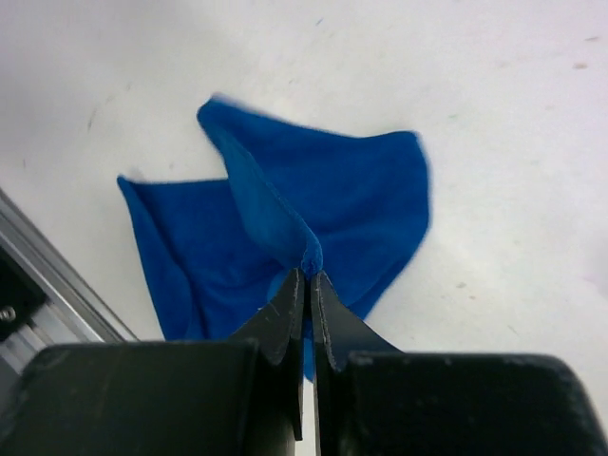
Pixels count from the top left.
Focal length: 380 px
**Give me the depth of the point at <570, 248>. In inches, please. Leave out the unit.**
13.6

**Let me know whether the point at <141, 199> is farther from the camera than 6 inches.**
Yes

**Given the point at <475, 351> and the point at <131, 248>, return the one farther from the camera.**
point at <131, 248>

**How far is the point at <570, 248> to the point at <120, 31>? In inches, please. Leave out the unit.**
19.2

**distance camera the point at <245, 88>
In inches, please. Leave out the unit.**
14.4

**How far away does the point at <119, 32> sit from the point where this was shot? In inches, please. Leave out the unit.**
14.7

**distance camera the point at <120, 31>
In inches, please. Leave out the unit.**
14.7

